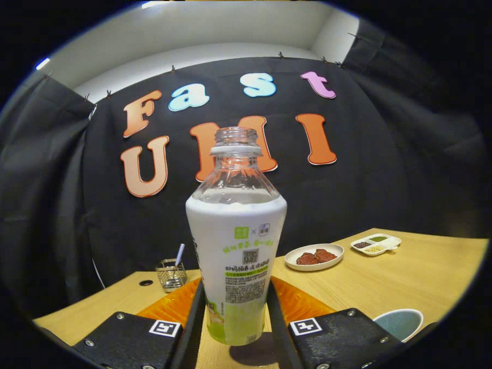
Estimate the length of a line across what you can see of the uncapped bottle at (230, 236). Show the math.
Actual span ≈ 4.9 cm
Edge pixels: (194, 244), (282, 227)
Apparent span = √((282 - 194)² + (244 - 227)²) = 90 px
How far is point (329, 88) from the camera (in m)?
0.71
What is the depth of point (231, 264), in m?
0.09
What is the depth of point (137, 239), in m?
0.72
